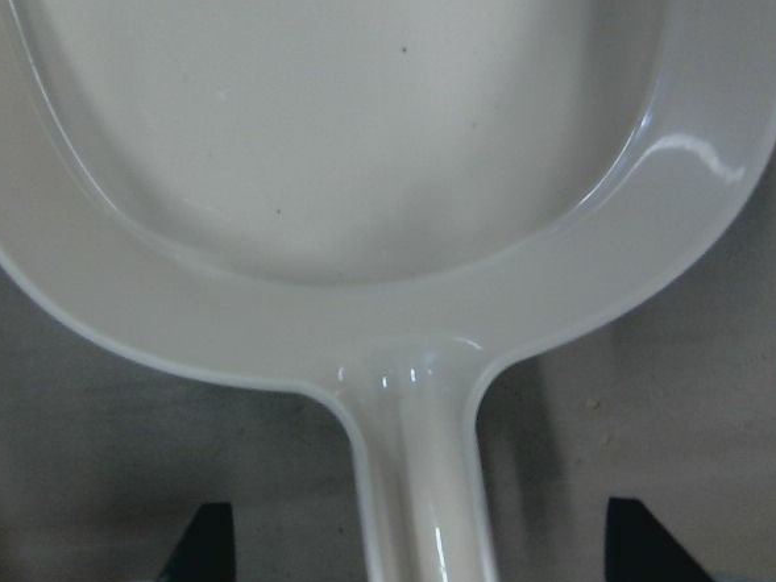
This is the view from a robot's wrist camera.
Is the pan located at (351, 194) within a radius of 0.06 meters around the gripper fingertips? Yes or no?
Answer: no
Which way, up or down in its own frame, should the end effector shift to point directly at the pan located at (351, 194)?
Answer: up
